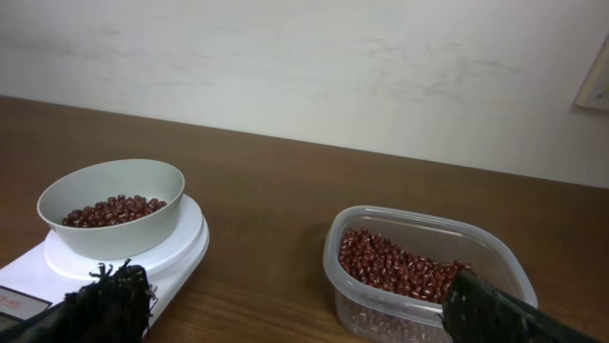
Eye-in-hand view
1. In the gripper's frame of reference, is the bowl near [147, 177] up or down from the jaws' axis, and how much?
Down by 7.7 centimetres.
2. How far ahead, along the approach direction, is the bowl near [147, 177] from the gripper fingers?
About 23.4 centimetres.
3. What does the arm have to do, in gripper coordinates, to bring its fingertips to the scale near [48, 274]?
Left by 22.6 centimetres / down by 12.5 centimetres / forward by 13.6 centimetres.
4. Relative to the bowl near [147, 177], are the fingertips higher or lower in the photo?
Lower.
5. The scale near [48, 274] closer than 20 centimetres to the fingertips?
No.
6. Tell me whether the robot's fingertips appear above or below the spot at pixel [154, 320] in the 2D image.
Above.
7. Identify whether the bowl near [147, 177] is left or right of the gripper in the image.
Left.
